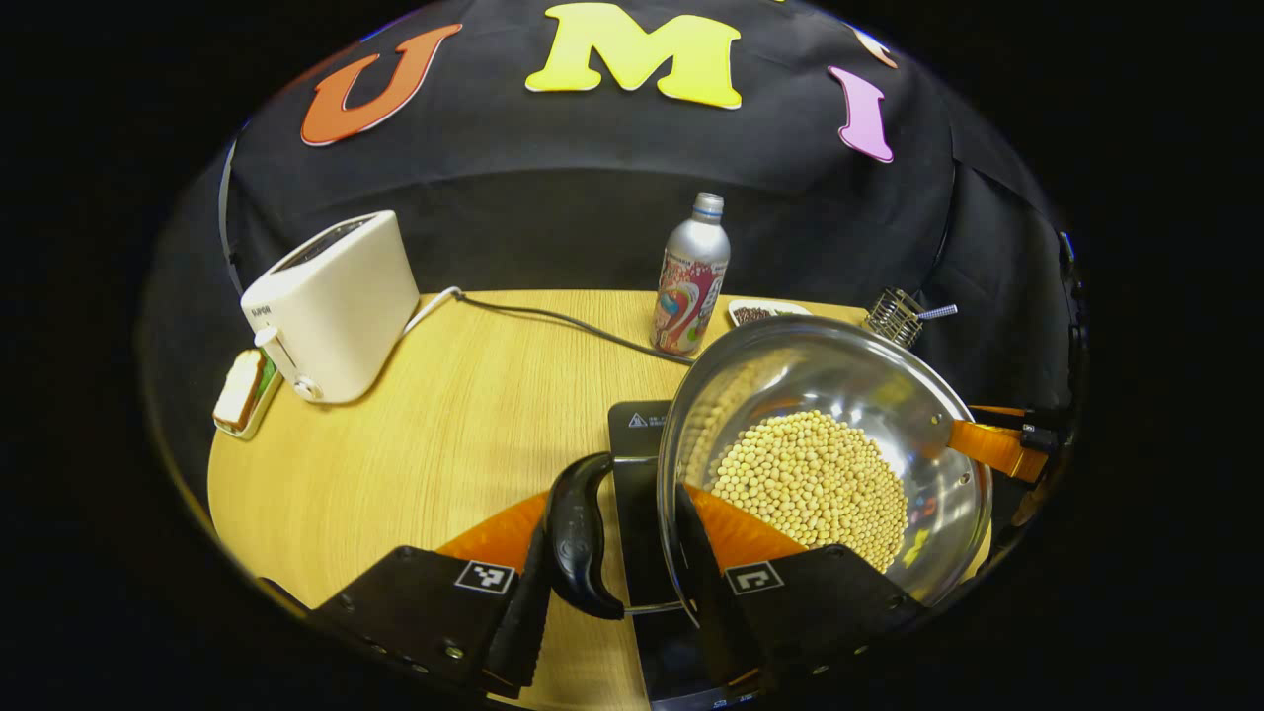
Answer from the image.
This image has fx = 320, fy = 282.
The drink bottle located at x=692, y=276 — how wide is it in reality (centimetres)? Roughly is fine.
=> Something like 6 centimetres.
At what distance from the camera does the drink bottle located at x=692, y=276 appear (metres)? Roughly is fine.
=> 0.27 metres or so.
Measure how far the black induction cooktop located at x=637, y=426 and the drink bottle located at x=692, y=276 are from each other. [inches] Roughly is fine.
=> I get 6 inches.
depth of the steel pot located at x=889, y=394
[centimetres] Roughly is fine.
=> Around 20 centimetres.
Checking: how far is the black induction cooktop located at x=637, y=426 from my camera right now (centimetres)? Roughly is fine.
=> Roughly 20 centimetres from the viewpoint.
